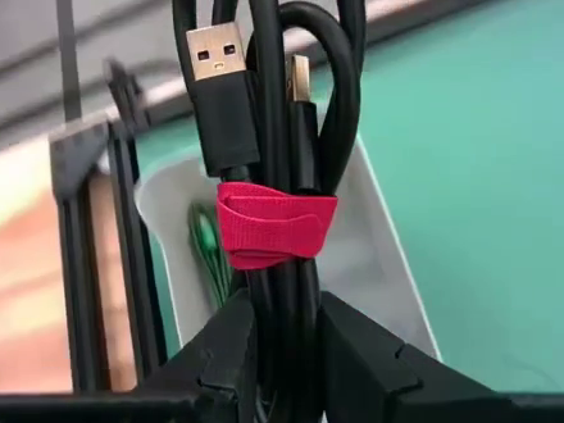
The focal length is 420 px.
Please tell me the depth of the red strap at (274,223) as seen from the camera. The red strap at (274,223) sits about 8.8 centimetres away.
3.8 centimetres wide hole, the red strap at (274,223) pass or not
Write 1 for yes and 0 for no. 1
